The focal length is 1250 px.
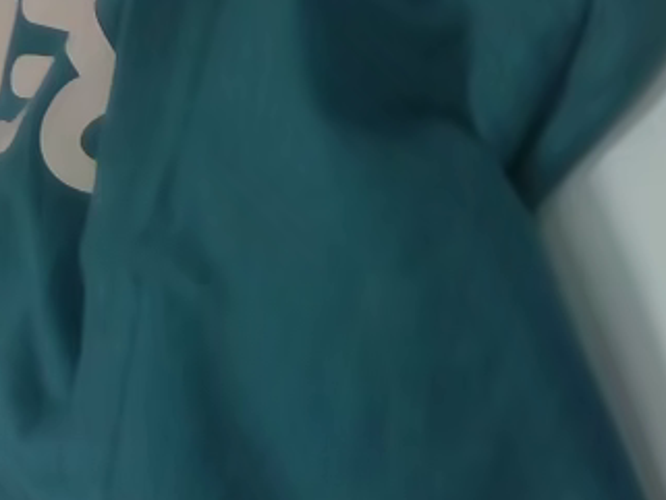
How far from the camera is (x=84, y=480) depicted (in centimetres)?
30.5

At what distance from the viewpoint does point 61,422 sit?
1.040 feet

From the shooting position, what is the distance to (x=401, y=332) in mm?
241

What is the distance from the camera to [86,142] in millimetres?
327

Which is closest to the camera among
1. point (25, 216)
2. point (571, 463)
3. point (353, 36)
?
point (571, 463)

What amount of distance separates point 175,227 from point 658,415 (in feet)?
0.37

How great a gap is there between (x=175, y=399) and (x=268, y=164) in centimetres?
5.6

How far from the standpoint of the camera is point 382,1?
10.20 inches

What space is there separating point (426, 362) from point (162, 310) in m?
0.07

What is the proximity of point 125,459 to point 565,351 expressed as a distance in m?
0.11

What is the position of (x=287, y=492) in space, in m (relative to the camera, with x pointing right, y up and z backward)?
(-0.009, -0.049, -0.254)

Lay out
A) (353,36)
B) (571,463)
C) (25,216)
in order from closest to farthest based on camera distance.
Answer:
1. (571,463)
2. (353,36)
3. (25,216)

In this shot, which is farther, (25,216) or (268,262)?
(25,216)

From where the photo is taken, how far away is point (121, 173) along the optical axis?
0.29 m

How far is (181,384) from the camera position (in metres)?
0.27

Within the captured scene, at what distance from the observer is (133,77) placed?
0.29 meters

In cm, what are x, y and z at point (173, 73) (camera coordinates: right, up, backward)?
(-3.6, 4.0, -28.4)

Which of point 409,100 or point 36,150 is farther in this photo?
point 36,150

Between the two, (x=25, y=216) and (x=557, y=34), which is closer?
(x=557, y=34)

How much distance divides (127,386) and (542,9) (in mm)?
125

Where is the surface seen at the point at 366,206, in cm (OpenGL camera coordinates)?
(0.7, 0.9, -24.8)

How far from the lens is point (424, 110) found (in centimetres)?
25.4

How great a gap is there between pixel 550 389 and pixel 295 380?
5.4 centimetres
